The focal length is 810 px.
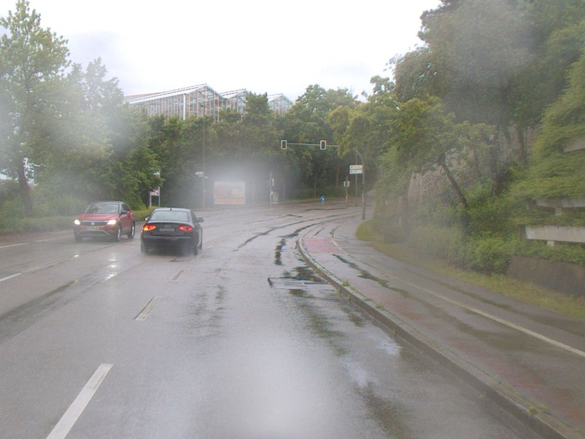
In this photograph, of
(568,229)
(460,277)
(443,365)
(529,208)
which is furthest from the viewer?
(529,208)

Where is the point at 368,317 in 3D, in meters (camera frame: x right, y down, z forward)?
(1.10, 1.36, 11.98)

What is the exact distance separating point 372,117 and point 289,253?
6810 millimetres

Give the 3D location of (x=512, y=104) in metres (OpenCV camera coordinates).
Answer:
(7.81, -3.90, 29.65)

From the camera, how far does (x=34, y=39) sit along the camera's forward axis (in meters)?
35.2

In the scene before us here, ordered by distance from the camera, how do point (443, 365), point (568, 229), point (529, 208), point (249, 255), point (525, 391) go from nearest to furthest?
point (525, 391)
point (443, 365)
point (568, 229)
point (529, 208)
point (249, 255)

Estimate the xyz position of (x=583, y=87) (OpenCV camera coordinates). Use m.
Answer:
(5.52, -2.40, 15.92)

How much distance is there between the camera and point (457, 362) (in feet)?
26.1

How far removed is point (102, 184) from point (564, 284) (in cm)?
3694

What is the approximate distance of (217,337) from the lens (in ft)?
30.5

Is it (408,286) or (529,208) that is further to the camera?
(529,208)

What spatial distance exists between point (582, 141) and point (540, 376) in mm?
9828

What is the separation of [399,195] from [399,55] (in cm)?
1155

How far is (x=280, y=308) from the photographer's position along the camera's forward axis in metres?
12.4

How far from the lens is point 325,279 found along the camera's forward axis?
55.8 ft

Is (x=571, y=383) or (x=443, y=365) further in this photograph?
(x=443, y=365)

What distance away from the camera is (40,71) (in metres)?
35.4

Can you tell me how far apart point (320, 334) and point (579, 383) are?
3.75 meters

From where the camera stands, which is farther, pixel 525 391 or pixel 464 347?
pixel 464 347

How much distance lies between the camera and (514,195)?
1830cm

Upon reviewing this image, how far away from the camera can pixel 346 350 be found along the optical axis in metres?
8.76

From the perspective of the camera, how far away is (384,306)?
39.1 ft

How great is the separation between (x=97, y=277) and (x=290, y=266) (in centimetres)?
614
